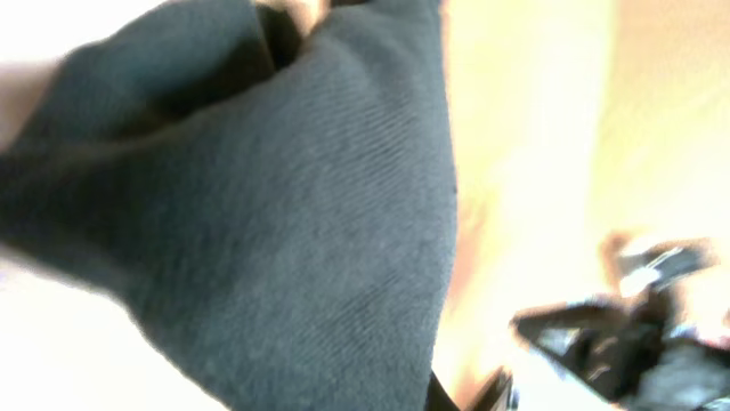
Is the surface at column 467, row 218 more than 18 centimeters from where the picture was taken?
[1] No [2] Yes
[2]
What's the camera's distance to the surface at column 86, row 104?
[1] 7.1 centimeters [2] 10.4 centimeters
[2]
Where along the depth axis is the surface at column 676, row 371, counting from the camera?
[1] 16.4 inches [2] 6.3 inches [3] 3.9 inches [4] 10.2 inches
[4]
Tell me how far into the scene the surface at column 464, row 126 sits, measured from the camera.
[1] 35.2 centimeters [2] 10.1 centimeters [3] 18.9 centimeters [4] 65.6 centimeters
[1]
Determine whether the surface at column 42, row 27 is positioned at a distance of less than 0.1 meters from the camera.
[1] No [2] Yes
[1]
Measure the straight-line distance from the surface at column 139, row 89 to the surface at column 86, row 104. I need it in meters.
0.016 meters.
